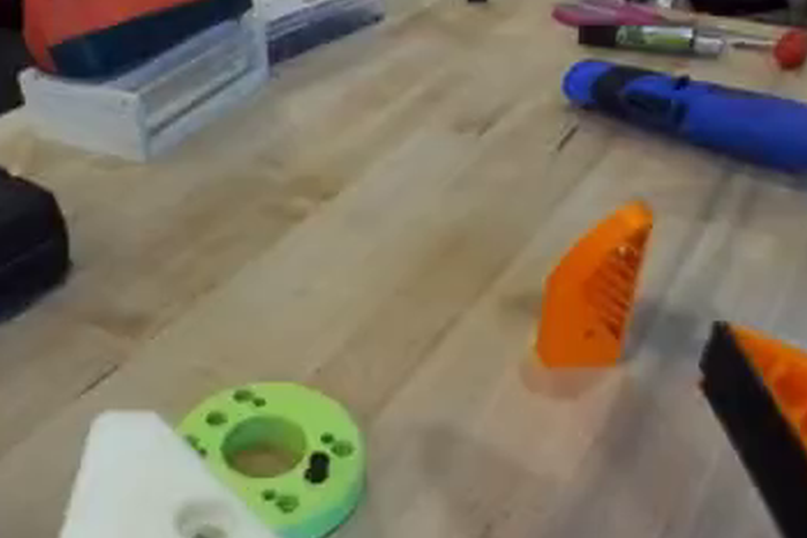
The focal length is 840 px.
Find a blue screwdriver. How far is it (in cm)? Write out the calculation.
Pixel: (773, 130)
Opposite edges: (713, 148), (727, 89)
Size in the image = √((727 - 713)² + (148 - 89)²) = 61 px
Real size ≈ 4.2 cm
Depth = focal length · real size / size in the image = 840 · 4.2 / 61 = 57.8 cm
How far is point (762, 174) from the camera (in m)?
0.594
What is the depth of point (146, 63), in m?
0.640
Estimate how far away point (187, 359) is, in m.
0.450
